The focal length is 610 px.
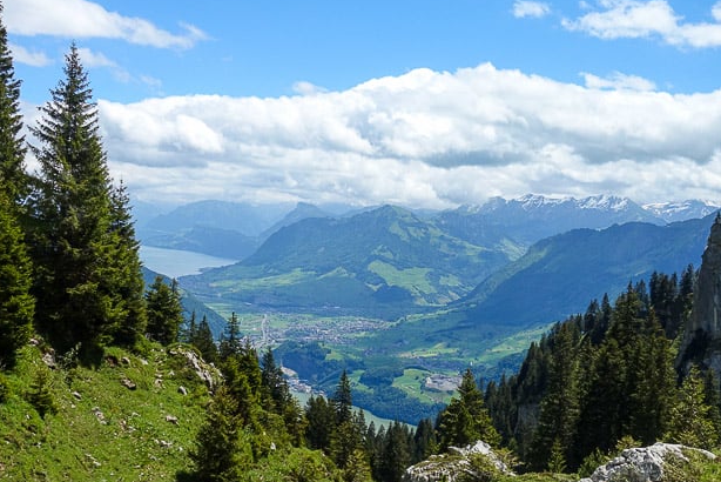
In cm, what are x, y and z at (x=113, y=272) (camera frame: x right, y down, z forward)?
(-1497, 183, 3779)

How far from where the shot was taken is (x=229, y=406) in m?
34.5

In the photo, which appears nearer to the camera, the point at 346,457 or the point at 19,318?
the point at 19,318

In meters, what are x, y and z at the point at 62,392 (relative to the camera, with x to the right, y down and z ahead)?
(-14.27, 7.20, 30.25)

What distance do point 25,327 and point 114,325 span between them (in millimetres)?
8953

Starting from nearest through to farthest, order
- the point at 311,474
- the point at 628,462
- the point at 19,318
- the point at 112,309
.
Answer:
1. the point at 628,462
2. the point at 19,318
3. the point at 112,309
4. the point at 311,474

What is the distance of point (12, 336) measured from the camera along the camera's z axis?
27.2 m

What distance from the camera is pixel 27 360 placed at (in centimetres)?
2900

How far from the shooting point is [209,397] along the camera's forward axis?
138ft

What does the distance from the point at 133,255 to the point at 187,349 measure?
927 cm

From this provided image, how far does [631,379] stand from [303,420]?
39.8 metres

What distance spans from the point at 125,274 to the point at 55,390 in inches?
477

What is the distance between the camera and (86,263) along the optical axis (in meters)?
36.4

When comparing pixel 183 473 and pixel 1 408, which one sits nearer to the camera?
pixel 1 408

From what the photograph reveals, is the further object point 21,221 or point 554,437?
point 554,437

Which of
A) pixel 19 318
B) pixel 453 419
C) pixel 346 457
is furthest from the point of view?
pixel 346 457

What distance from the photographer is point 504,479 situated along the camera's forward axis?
91.6 ft

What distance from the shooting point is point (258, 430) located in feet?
147

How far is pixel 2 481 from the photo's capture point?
21.9 m

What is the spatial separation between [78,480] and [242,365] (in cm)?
4029

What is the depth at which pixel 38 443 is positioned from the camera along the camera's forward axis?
25.0 metres

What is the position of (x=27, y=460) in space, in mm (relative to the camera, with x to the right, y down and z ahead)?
(-12415, 8140, 23678)

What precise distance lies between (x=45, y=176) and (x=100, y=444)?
1729cm
